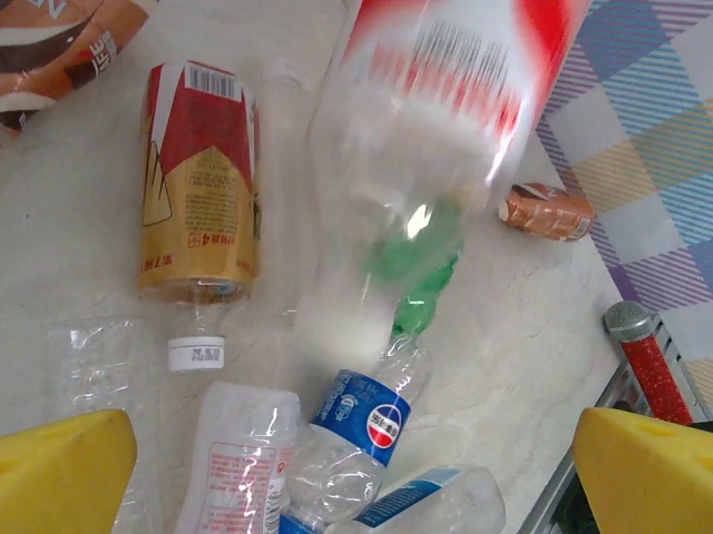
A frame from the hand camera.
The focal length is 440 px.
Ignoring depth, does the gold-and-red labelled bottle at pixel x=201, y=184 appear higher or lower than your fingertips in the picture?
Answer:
higher
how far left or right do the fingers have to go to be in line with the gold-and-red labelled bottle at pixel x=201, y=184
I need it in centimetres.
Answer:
left: 8.3 cm
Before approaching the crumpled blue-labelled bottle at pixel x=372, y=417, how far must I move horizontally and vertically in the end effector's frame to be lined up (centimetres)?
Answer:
right: 1.3 cm and down: 13.0 cm
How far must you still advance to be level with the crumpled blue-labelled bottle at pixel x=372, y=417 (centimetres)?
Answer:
13.5 cm
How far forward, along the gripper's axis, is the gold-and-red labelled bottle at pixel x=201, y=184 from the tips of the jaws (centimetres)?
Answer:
17.1 cm
